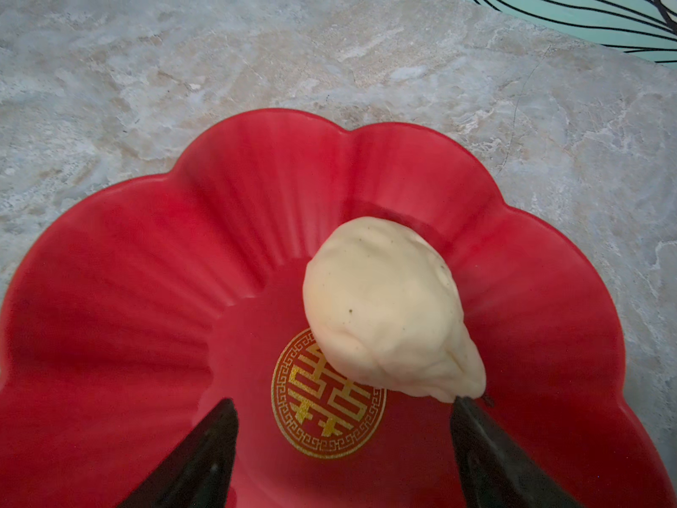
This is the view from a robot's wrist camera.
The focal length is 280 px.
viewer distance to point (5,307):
4 inches
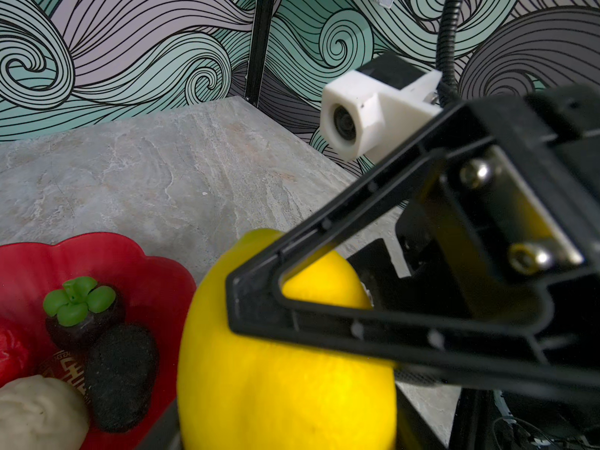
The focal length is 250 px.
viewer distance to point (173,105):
23 inches
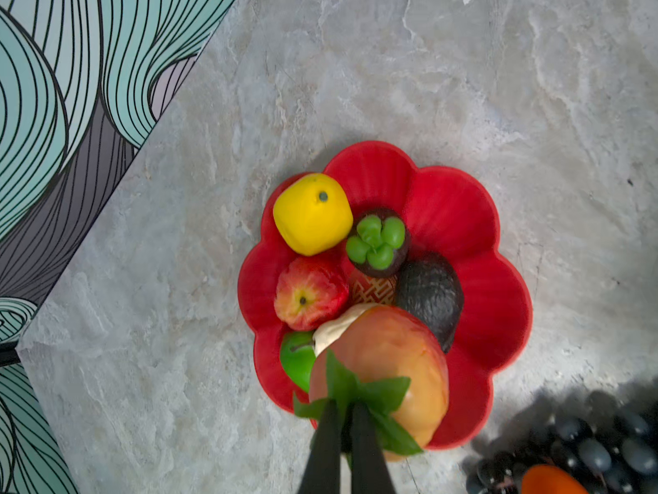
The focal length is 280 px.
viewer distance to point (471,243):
9 inches
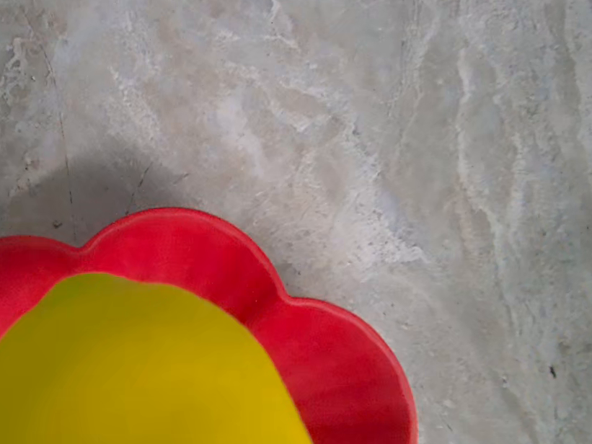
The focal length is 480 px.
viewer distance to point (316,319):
8 inches
